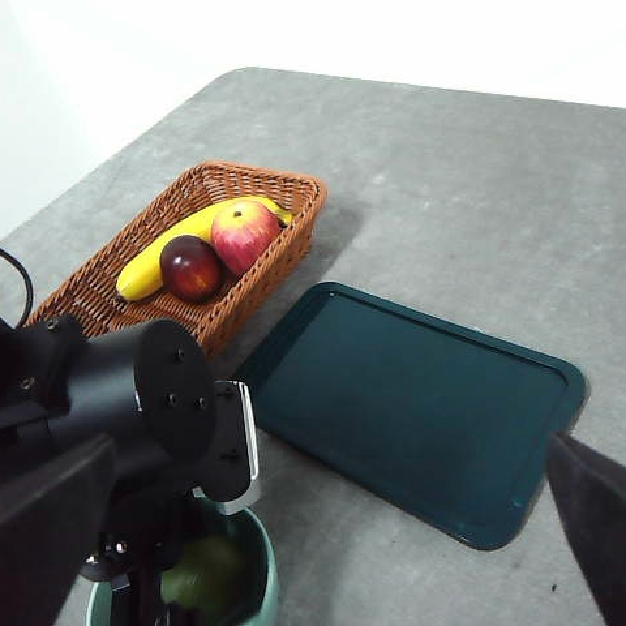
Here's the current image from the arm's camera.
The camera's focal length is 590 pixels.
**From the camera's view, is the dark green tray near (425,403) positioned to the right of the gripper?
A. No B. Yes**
B

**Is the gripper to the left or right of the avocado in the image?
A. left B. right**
B

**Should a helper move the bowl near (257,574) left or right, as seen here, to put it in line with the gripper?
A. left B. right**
B

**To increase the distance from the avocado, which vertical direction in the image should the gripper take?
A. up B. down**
A

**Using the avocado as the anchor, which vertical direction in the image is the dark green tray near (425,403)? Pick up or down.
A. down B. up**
B

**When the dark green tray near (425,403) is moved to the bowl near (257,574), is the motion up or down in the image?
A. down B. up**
A

